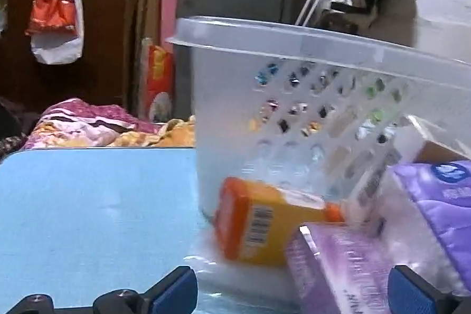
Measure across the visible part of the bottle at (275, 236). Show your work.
True size ~ 4.1 cm
Opposite edges: (269, 265), (285, 189)
Size in pixels = sqrt((285 - 269)**2 + (265 - 189)**2) = 78 px
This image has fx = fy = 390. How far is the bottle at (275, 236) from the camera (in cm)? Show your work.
Distance = focal length * true size / size in pixels = 390 * 4.1 / 78 = 20.5 cm
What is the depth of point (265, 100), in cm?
22.0
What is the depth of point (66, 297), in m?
0.170
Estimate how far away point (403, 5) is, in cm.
132.1
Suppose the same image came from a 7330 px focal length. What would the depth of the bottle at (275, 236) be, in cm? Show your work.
Distance = focal length * true size / size in pixels = 7330 * 4.1 / 78 = 385.3 cm
